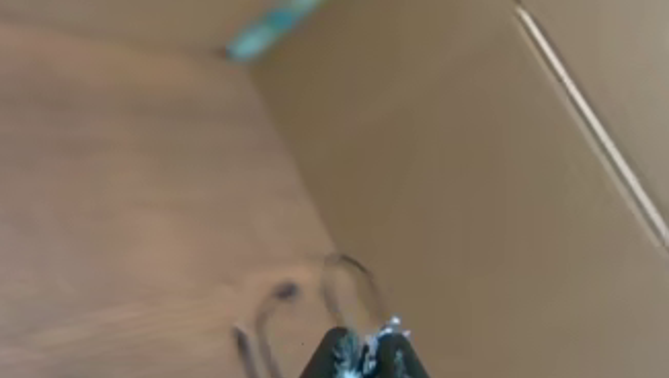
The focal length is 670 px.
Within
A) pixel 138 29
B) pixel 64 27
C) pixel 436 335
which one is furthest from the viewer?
pixel 436 335

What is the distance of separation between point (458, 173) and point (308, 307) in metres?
0.29

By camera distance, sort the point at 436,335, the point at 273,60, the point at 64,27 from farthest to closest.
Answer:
the point at 273,60 → the point at 436,335 → the point at 64,27

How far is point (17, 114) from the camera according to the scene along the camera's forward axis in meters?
0.73

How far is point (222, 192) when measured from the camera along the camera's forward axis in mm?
932

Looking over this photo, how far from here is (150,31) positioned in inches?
37.53

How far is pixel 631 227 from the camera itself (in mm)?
871

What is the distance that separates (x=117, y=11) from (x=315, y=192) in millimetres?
416

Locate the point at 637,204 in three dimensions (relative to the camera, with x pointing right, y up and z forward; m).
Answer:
(0.401, -0.021, 0.866)

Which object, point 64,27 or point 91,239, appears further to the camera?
point 64,27

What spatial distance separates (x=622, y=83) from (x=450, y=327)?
0.43 meters

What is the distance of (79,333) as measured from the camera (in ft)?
2.14

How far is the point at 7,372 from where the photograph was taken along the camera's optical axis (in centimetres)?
58.4

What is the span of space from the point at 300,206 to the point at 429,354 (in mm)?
299

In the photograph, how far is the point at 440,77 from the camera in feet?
3.24

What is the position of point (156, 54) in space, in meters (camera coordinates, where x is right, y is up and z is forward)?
(-0.259, 0.197, 0.976)

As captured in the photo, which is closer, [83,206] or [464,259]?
[83,206]

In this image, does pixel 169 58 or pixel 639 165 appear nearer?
pixel 639 165

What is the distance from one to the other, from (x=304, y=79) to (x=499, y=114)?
1.110 ft

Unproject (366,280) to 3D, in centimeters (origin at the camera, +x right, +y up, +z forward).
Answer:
(5.1, -14.2, 106.9)

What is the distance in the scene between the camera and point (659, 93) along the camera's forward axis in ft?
2.76

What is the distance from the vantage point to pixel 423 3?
99.4cm

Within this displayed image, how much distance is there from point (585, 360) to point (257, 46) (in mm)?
713
